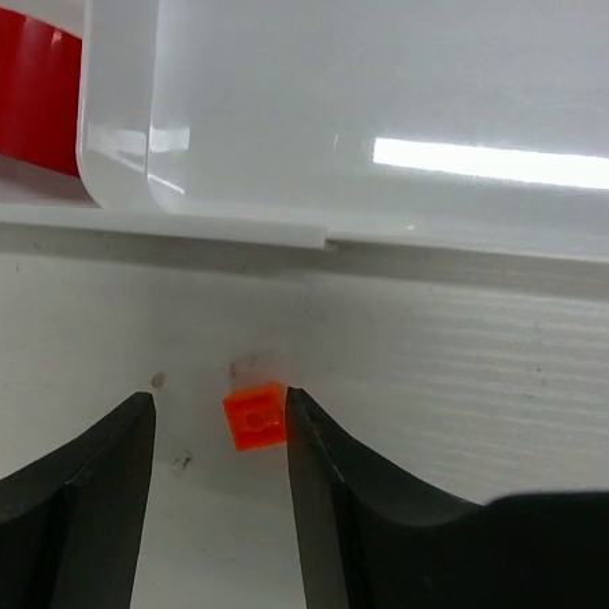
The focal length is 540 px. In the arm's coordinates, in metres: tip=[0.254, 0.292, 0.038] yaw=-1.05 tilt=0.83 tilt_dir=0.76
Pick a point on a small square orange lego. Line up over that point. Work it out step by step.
Small square orange lego: at (255, 411)
Going straight down, the gripper lands at: (231, 393)
Offset right in the image ≈ 0.008 m
Offset up in the image ≈ -0.004 m
Image right, in the arm's axes = (cos(yaw), sin(yaw)) = (cos(-1.05), sin(-1.05)) = (0.498, -0.867)
Image up, in the arm's axes = (-sin(yaw), cos(yaw)) = (0.867, 0.498)
Move = offset right × image right + offset up × image up = 0.008 × (0.498, -0.867) + (-0.004) × (0.867, 0.498) = (0.001, -0.009) m
Goal = tip + move = (0.254, 0.292) + (0.001, -0.009) = (0.255, 0.283) m
Distance to move = √(0.001² + (-0.009)²) = 0.009 m
Lined up to begin with (within 0.02 m)? 0.009 < 0.02, so yes
